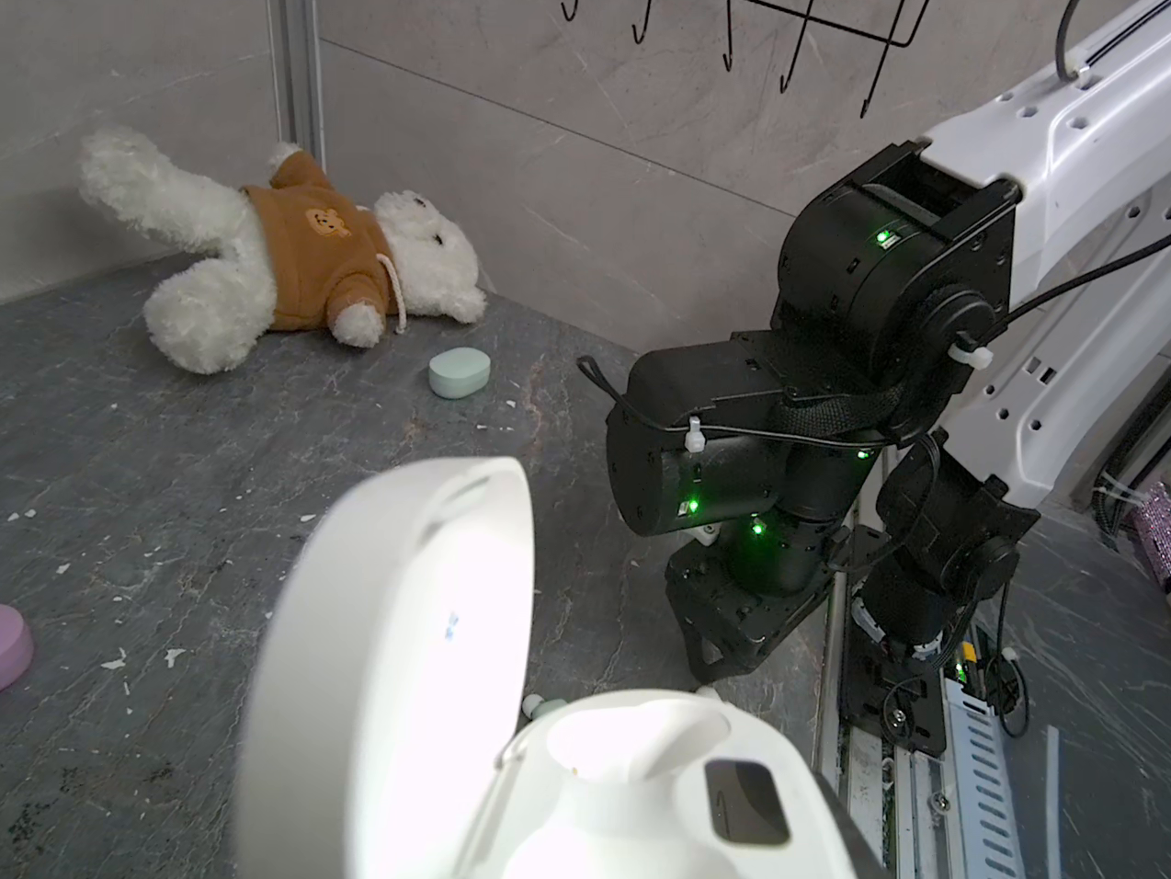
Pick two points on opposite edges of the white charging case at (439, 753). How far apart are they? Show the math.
Real span ≈ 6.3 cm
Endpoints: (239, 755), (795, 751)
Span in pixels = sqrt((795 - 239)^2 + (755 - 751)^2) = 556 px
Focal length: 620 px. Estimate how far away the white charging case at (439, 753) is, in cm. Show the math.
Distance from the camera = focal length * real span / span in pixels = 620 * 6.3 / 556 = 7.0 cm
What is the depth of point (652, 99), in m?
0.639
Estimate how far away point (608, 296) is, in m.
0.763
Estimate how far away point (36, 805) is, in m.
0.268
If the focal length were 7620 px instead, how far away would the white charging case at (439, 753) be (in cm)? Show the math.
Distance from the camera = focal length * real span / span in pixels = 7620 * 6.3 / 556 = 86.3 cm
